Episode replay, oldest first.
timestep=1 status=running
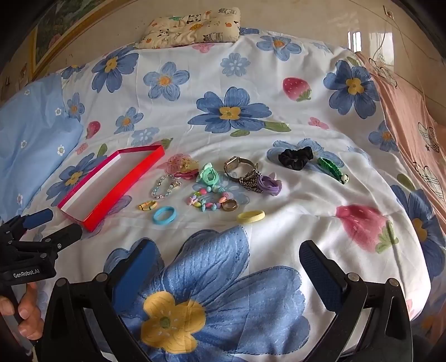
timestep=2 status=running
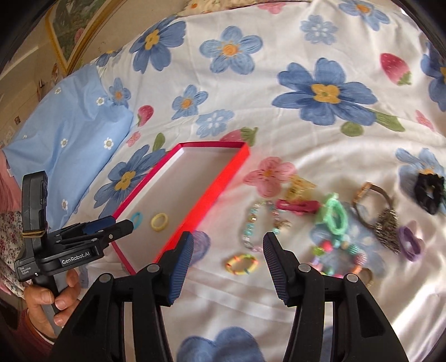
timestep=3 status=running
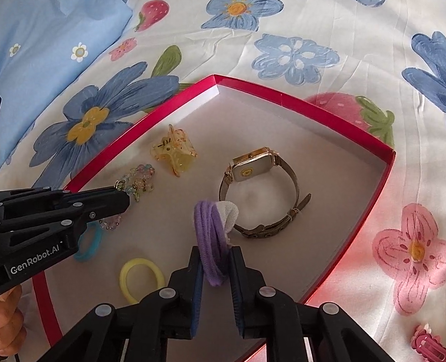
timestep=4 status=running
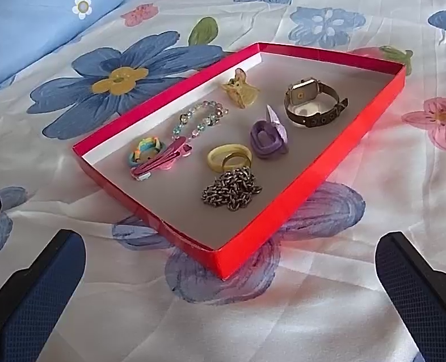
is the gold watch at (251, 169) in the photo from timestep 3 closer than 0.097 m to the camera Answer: No.
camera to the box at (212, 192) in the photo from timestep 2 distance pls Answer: Approximately 0.256 m.
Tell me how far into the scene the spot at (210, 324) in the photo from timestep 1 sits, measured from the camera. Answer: About 0.124 m.
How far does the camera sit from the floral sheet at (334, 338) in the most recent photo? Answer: I'd say 0.156 m.
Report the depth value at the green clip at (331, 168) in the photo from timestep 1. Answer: I'd estimate 0.288 m.
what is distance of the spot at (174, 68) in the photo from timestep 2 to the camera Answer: Its depth is about 0.453 m.
